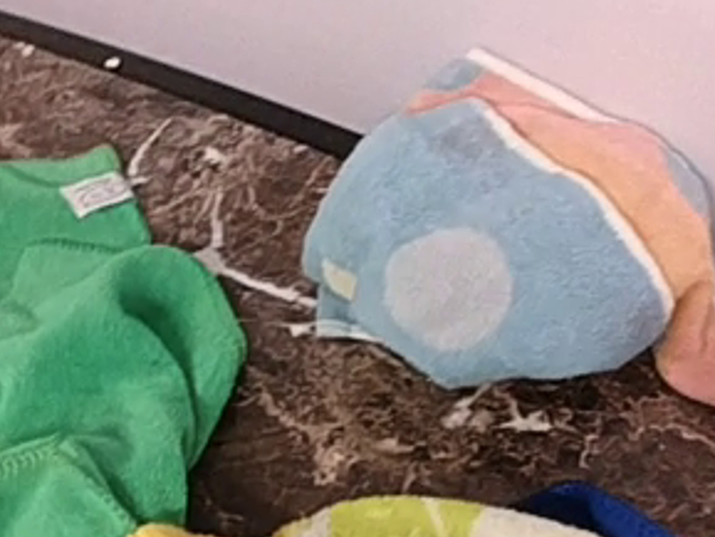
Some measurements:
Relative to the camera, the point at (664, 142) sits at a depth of 33.7 cm.
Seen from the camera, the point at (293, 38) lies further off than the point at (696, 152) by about 8.4 cm.
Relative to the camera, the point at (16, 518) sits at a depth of 27.7 cm.
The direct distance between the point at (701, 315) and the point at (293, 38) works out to 24.3 cm.
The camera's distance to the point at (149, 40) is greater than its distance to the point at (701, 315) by 16.8 cm.
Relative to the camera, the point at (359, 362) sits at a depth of 35.3 cm.
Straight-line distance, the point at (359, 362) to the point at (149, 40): 25.7 cm.
